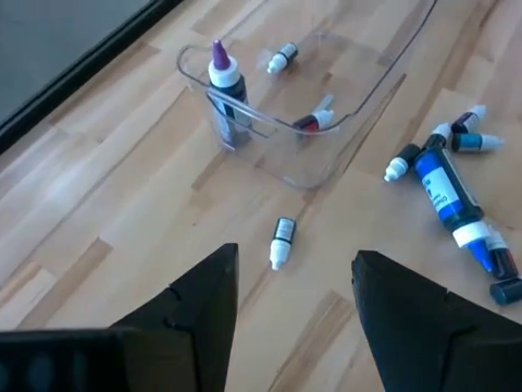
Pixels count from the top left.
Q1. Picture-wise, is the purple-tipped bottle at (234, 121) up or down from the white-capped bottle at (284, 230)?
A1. up

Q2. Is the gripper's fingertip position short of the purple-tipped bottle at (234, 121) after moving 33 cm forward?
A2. no

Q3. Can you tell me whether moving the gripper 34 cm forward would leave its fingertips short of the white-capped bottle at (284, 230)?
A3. no

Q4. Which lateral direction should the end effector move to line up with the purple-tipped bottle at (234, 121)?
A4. left

